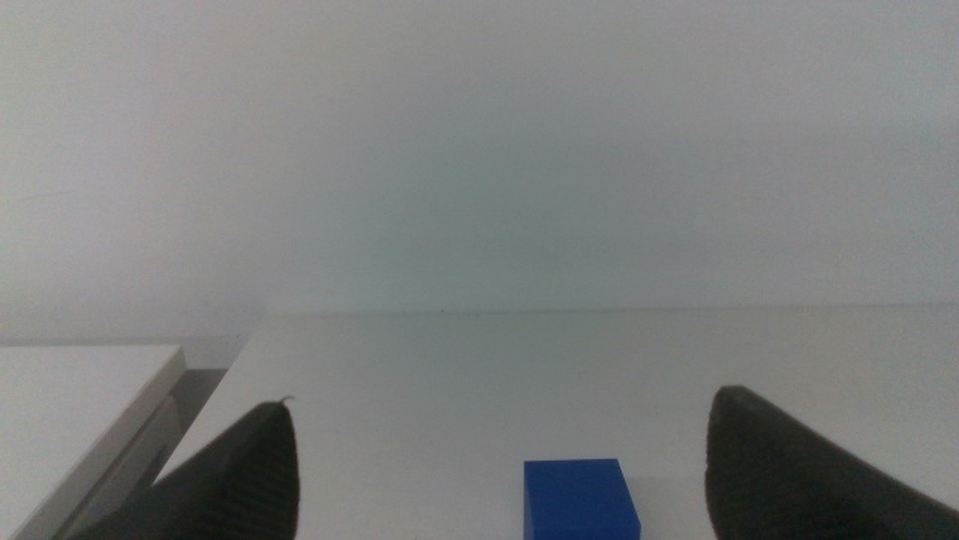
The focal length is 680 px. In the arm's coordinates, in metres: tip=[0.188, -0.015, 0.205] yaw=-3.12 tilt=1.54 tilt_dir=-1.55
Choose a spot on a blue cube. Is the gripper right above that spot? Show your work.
Blue cube: at (579, 497)
Spot straight below the gripper: below the image
Offset right in the image: about 0.050 m
Offset up in the image: about 0.170 m
Image right, in the arm's axes = (cos(yaw), sin(yaw)) = (cos(-3.12), sin(-3.12)) = (-1.000, -0.022)
Image up, in the arm's axes = (-sin(yaw), cos(yaw)) = (0.022, -1.000)
Move = offset right * image right + offset up * image up = 0.050 * (-1.000, -0.022) + 0.170 * (0.022, -1.000) = (-0.046, -0.171) m
New position = tip + move = (0.188, -0.015) + (-0.046, -0.171) = (0.142, -0.186) m
Length of the move = sqrt((-0.046)^2 + (-0.171)^2) = 0.177 m
Lined up (within 0.02 m)? 0.177 >= 0.02, so no
